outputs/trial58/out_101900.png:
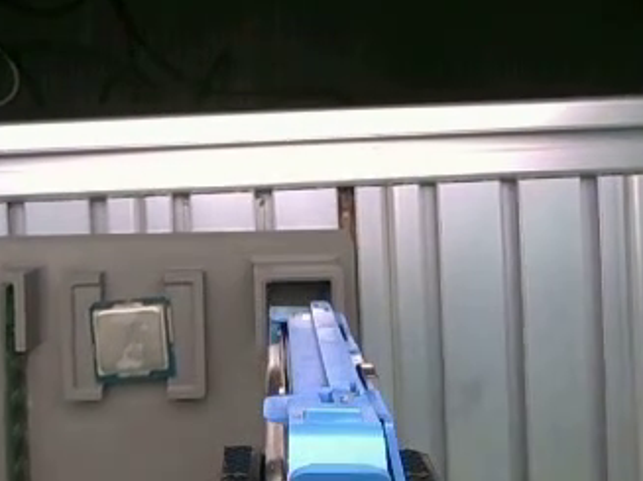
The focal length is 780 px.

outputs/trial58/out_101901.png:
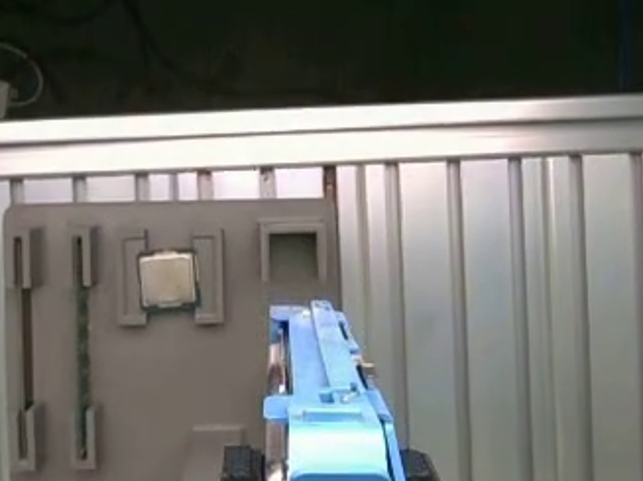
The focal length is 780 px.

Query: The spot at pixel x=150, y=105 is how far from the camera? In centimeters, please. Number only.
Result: 127.1
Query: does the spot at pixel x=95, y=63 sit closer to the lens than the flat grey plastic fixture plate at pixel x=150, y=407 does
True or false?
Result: false
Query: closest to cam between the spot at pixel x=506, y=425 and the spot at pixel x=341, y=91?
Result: spot at pixel x=506, y=425
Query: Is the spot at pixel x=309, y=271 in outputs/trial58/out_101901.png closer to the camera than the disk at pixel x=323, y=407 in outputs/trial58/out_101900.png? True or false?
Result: false
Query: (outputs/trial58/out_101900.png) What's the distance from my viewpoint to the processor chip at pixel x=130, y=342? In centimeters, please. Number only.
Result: 35.2
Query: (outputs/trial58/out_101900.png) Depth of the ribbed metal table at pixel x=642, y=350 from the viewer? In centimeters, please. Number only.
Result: 39.1
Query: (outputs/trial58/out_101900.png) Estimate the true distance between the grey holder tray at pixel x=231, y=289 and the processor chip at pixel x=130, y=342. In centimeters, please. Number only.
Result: 5.1
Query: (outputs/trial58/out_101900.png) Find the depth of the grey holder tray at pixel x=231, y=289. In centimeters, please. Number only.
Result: 36.5
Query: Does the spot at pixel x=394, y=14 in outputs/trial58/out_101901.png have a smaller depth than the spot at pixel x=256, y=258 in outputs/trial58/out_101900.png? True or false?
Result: false
